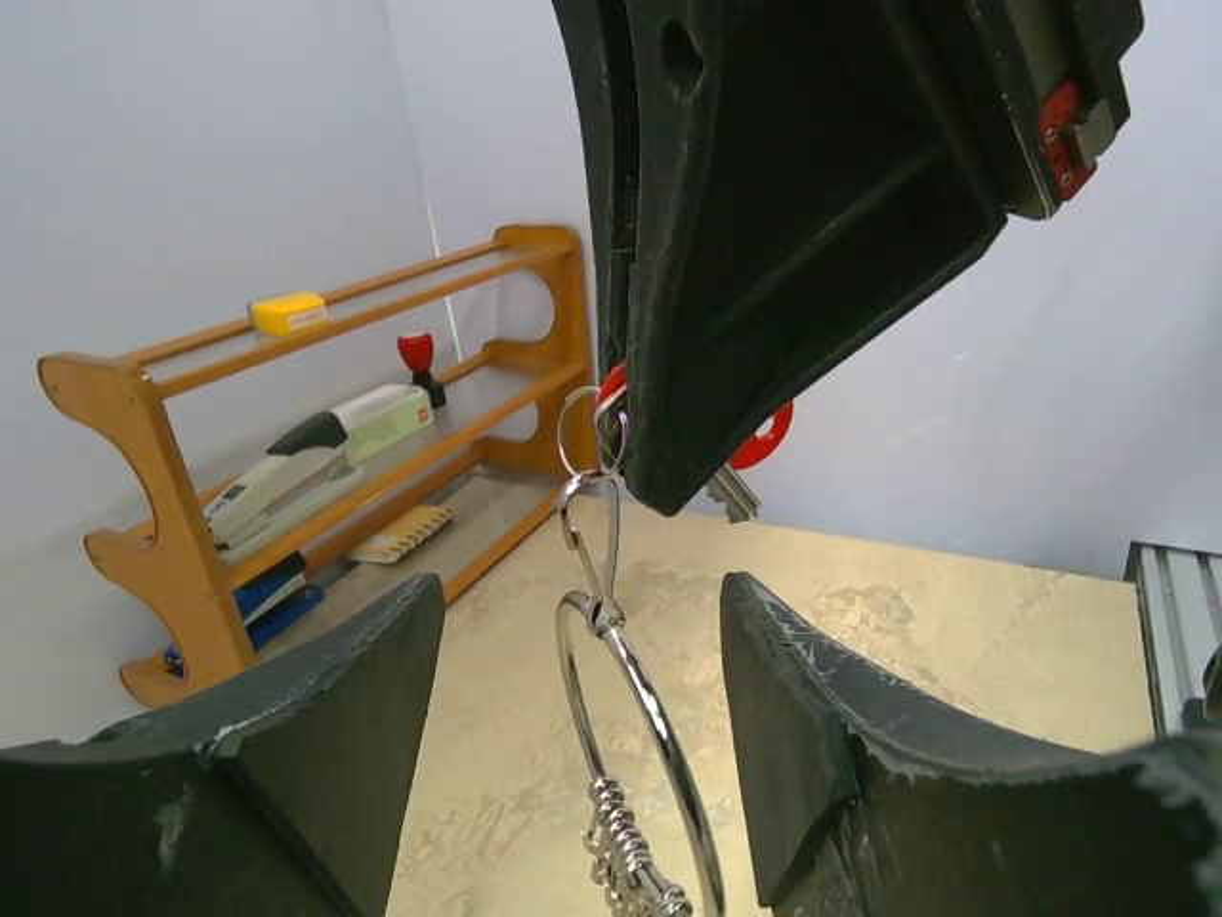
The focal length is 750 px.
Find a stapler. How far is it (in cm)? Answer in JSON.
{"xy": [308, 469], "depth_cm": 57.7}
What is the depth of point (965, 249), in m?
0.123
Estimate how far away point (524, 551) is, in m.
0.776
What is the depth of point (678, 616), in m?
0.654
